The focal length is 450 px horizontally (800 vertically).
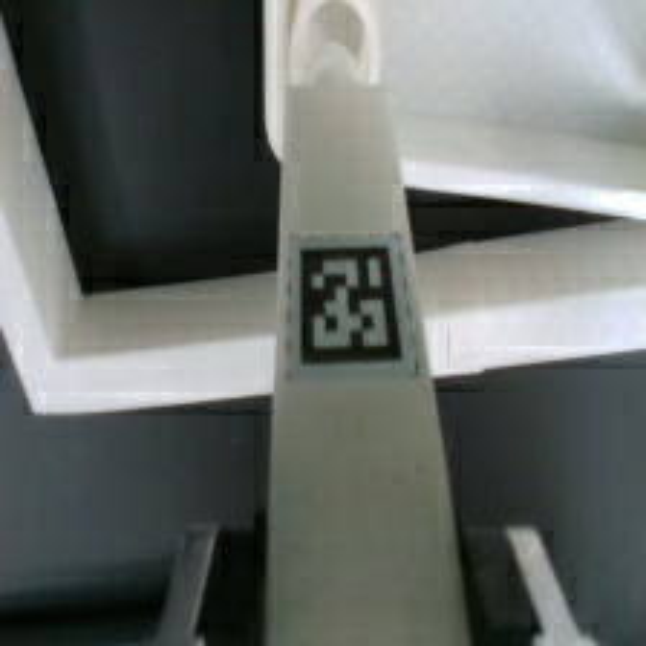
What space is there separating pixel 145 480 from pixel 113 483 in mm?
21

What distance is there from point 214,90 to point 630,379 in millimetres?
237

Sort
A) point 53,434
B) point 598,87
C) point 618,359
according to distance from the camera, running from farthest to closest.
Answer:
point 53,434, point 618,359, point 598,87

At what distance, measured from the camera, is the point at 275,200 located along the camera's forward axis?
0.724 feet

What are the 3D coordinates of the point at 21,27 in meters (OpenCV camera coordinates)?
(-0.131, -0.070, 0.195)

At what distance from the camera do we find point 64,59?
0.654 feet

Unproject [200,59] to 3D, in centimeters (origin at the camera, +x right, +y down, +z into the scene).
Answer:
(-5.5, -6.3, 19.8)

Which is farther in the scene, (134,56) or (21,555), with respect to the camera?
(21,555)

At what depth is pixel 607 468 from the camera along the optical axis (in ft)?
0.92

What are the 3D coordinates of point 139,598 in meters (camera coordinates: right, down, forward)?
(-0.139, 0.117, 0.340)

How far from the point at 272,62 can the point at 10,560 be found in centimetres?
30.5

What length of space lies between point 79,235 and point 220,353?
8.3cm

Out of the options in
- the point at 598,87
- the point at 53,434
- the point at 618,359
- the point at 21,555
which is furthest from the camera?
the point at 21,555

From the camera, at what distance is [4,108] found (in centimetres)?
19.3

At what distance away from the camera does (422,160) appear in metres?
0.19

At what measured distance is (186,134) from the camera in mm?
210

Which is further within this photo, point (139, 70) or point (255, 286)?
point (255, 286)

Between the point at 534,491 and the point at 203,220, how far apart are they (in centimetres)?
22.0

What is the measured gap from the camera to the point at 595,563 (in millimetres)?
311

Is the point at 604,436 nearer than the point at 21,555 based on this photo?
Yes

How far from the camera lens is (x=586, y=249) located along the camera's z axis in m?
0.21

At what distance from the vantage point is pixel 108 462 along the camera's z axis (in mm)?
290

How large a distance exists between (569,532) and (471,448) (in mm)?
83
